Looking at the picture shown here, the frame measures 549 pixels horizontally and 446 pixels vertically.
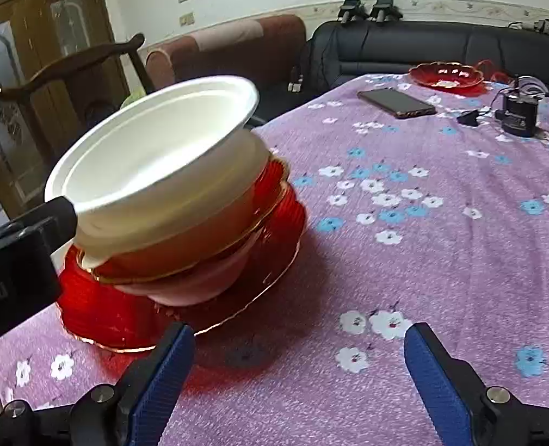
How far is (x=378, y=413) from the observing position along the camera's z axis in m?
0.147

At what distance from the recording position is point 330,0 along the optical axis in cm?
157.3

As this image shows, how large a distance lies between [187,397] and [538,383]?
0.674ft

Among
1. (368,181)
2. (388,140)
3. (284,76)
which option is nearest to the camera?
(368,181)

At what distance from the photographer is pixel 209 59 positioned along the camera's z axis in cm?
129.6

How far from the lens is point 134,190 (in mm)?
139

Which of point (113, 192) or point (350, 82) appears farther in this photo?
point (350, 82)

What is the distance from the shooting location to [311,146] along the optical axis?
1.365ft

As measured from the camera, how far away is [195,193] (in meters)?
0.158

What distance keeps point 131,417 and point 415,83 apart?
0.705 meters

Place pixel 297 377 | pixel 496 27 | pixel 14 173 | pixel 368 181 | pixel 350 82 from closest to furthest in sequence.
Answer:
pixel 297 377 → pixel 368 181 → pixel 350 82 → pixel 496 27 → pixel 14 173

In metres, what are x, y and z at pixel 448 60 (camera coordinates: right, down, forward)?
(0.748, -0.725, 1.196)

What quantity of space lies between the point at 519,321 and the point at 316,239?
0.172 meters

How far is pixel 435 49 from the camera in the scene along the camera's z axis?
121.2 centimetres

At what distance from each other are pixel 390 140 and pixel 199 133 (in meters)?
0.263

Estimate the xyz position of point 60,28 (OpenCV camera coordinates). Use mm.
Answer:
(-1948, -1757, 2158)

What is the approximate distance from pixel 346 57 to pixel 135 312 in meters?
1.595

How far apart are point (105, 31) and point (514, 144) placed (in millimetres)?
3439

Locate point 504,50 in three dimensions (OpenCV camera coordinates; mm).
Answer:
(959, -754, 1028)

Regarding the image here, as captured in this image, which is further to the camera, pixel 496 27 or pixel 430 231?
pixel 496 27

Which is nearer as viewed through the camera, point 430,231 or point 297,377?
point 297,377

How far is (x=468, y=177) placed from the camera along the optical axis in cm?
30.8

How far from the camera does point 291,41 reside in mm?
1659
